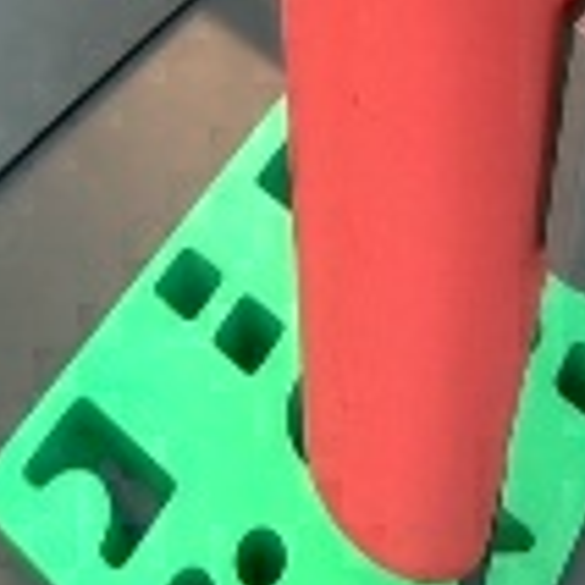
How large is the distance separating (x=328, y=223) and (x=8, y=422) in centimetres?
36.2

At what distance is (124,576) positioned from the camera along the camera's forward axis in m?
0.379

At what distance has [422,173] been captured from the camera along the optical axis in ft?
0.433

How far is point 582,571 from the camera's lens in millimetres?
410

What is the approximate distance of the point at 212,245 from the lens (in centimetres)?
44.8

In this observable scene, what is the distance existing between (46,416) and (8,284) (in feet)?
0.377

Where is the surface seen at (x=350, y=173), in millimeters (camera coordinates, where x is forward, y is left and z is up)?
(139, -10, 14)

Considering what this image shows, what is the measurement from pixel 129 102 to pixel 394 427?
42.3 cm

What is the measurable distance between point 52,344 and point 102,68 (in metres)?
0.148

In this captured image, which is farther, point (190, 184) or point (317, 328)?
point (190, 184)

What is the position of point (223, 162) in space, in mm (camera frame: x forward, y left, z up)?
(534, 41, 59)

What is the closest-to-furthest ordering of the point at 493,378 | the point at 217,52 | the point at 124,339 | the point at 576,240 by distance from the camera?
the point at 576,240, the point at 493,378, the point at 124,339, the point at 217,52

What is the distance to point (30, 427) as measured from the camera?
41.3 cm

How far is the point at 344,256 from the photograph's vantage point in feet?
0.494

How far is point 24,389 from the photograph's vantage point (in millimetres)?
480

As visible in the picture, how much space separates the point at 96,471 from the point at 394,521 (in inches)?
11.29

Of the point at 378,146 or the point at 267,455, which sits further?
the point at 267,455

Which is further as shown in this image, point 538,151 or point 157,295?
point 157,295

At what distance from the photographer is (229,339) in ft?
1.442

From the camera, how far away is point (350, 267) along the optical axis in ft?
0.495

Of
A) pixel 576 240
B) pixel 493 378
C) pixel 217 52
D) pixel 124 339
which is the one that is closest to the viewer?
pixel 576 240

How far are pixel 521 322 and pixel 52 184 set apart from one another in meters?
0.423

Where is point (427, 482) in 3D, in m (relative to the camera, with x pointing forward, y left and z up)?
(0.179, -0.028, -0.030)
